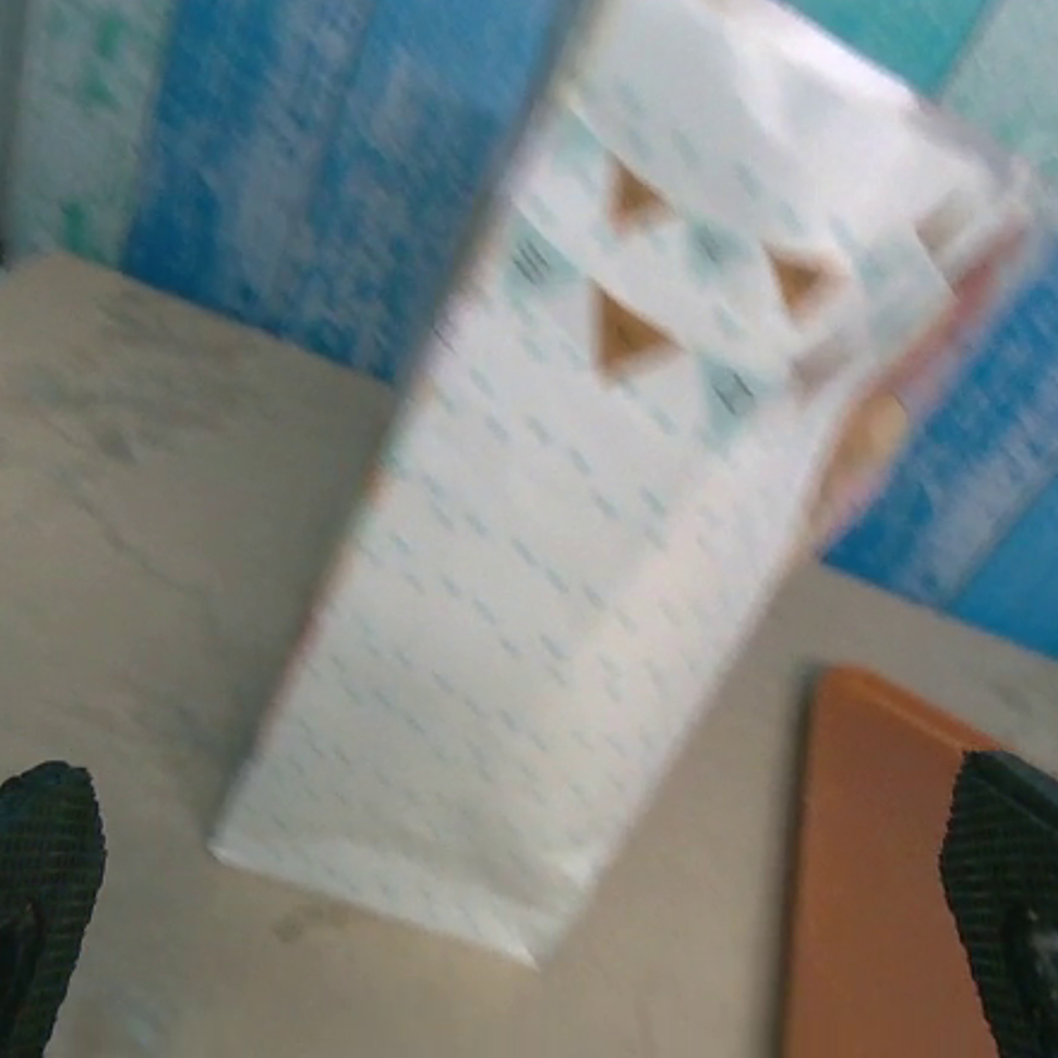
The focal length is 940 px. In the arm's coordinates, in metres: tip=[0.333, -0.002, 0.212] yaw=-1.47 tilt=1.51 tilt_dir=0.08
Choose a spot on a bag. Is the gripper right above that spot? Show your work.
Bag: at (581, 552)
Going straight down, the gripper lands: below the image
Error right in the image ≈ 0.025 m
Error up in the image ≈ 0.094 m
Image right, in the arm's axes = (cos(yaw), sin(yaw)) = (cos(-1.47), sin(-1.47)) = (0.101, -0.995)
Image up, in the arm's axes = (-sin(yaw), cos(yaw)) = (0.995, 0.101)
Move = error right × image right + error up × image up = 0.025 × (0.101, -0.995) + 0.094 × (0.995, 0.101) = (0.096, -0.015) m
Target = tip + move = (0.333, -0.002) + (0.096, -0.015) = (0.429, -0.017) m
Distance to move = √(0.096² + (-0.015)²) = 0.097 m
Lined up (within 0.02 m)? 0.097 ≥ 0.02, so no
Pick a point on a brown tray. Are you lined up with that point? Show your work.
Brown tray: at (872, 867)
Going straight down, the gripper lands: below the image
Error right in the image ≈ 0.239 m
Error up in the image ≈ 0.191 m
Image right, in the arm's axes = (cos(yaw), sin(yaw)) = (cos(-1.47), sin(-1.47)) = (0.101, -0.995)
Image up, in the arm's axes = (-sin(yaw), cos(yaw)) = (0.995, 0.101)
Move = error right × image right + error up × image up = 0.239 × (0.101, -0.995) + 0.191 × (0.995, 0.101) = (0.214, -0.219) m
Target = tip + move = (0.333, -0.002) + (0.214, -0.219) = (0.547, -0.221) m
Distance to move = √(0.214² + (-0.219)²) = 0.306 m
Lined up (within 0.02 m)? 0.306 ≥ 0.02, so no
